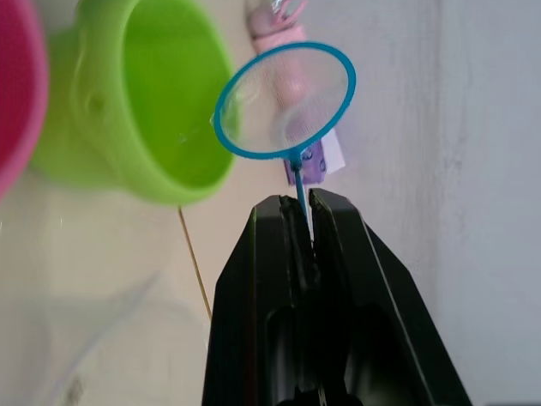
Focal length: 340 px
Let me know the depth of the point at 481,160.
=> 24.6 inches
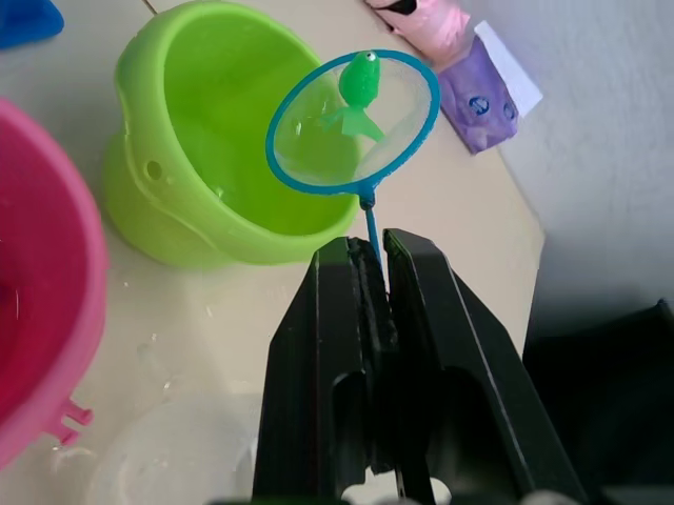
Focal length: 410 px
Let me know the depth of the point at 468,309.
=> 2.5 inches
